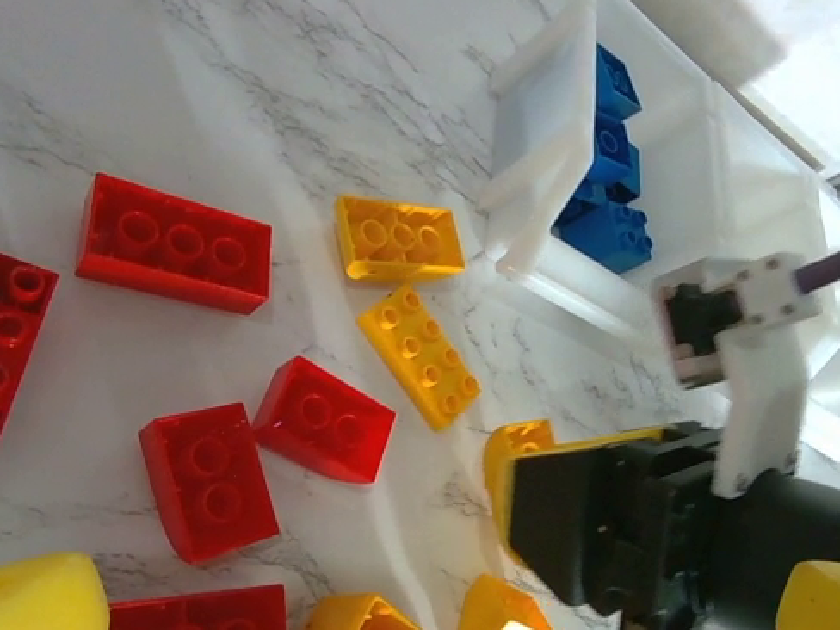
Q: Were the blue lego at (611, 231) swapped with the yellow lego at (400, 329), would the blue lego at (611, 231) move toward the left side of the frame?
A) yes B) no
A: A)
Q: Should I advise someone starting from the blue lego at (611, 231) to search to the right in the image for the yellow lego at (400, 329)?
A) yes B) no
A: B)
